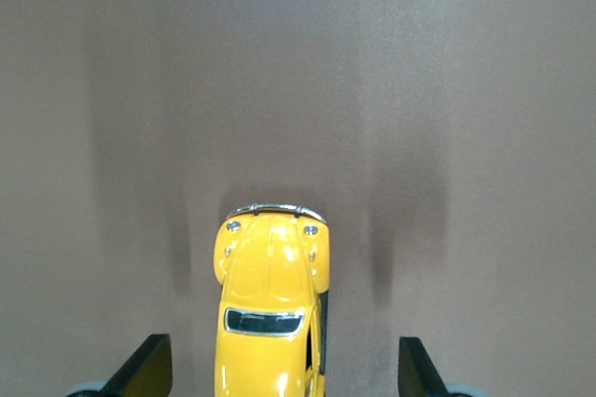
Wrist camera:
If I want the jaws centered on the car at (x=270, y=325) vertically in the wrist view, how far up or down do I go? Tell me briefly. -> Just 13 mm up.
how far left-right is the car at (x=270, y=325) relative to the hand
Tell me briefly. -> Close to 6 mm to the left.
